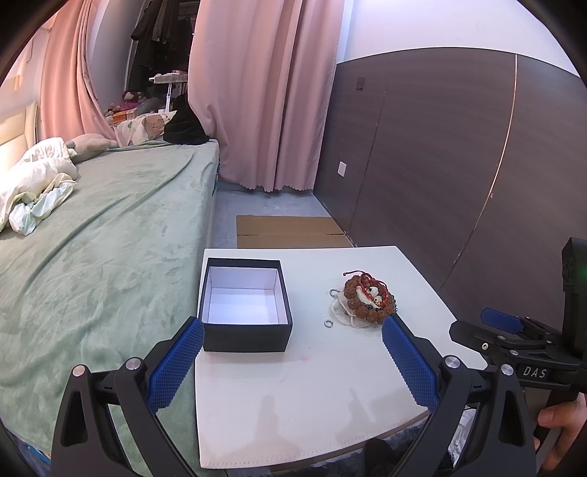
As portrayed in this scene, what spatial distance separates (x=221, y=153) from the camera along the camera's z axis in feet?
5.023

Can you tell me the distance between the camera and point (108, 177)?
694mm

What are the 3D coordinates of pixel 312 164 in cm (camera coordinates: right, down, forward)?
(15.4, -70.4, 172.5)

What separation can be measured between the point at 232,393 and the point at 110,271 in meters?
0.307

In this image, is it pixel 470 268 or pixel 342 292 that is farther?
pixel 470 268

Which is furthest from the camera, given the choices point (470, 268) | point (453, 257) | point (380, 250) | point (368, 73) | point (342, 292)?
point (368, 73)

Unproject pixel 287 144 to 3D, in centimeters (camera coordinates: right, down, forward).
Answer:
(-4.4, -80.5, 155.8)

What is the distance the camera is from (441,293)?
0.727 meters

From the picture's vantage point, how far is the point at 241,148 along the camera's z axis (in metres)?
1.537

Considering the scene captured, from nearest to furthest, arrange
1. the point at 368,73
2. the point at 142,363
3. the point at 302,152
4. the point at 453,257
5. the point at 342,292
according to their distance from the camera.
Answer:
the point at 142,363
the point at 342,292
the point at 453,257
the point at 368,73
the point at 302,152

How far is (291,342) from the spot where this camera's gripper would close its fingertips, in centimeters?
17.6

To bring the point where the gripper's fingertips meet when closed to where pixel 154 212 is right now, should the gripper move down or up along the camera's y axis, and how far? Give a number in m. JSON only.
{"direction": "up", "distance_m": 0.136}

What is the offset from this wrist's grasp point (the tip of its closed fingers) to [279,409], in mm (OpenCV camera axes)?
(-15, 139, 74)

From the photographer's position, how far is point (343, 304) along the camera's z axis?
330mm

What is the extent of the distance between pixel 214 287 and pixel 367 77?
4.704 feet

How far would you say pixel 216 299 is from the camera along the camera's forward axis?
1.040 feet

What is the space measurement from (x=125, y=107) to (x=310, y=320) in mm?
2555

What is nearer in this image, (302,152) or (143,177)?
(143,177)

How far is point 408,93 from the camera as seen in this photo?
0.764 metres

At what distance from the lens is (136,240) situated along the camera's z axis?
0.400 metres

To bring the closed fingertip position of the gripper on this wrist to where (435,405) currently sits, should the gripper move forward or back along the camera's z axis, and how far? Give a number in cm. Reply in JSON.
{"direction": "back", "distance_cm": 8.0}

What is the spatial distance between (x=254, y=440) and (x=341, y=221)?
1438 mm

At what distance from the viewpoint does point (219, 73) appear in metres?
1.111

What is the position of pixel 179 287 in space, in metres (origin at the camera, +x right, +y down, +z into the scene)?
(-0.185, 0.058, 0.331)

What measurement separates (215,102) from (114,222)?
47.25 inches

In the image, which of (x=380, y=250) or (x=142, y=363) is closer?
(x=142, y=363)

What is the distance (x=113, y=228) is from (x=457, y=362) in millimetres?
614
